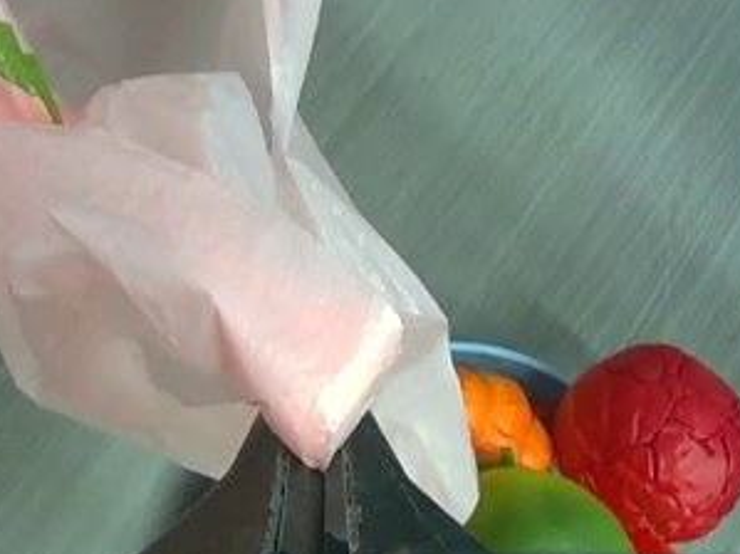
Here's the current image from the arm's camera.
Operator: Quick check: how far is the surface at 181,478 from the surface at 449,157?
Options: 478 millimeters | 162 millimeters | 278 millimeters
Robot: 162 millimeters
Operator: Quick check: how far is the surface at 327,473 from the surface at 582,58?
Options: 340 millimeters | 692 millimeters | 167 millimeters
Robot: 340 millimeters
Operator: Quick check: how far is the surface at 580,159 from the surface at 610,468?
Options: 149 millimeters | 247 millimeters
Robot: 149 millimeters
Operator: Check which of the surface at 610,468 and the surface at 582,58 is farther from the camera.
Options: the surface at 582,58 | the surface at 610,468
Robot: the surface at 582,58
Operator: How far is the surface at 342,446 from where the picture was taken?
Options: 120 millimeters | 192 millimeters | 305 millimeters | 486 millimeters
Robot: 120 millimeters
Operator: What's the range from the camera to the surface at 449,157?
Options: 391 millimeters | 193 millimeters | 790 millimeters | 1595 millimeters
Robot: 391 millimeters
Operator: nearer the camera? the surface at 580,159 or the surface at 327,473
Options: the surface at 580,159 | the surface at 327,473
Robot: the surface at 327,473
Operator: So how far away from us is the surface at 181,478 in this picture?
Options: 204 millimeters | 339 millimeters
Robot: 339 millimeters
